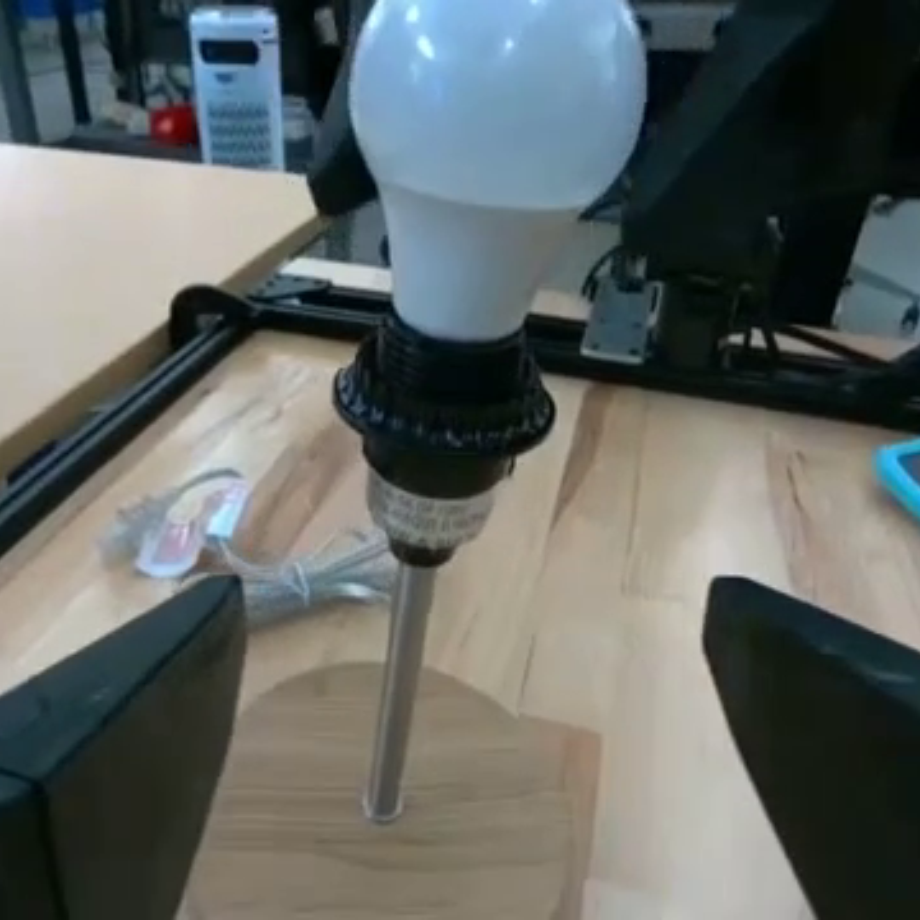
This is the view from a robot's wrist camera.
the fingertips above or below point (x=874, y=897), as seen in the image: above
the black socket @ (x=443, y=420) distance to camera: 16 cm
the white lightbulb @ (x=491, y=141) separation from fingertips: 7 cm
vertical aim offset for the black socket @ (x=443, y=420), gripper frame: 1 cm up
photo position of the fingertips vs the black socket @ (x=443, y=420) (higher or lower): lower
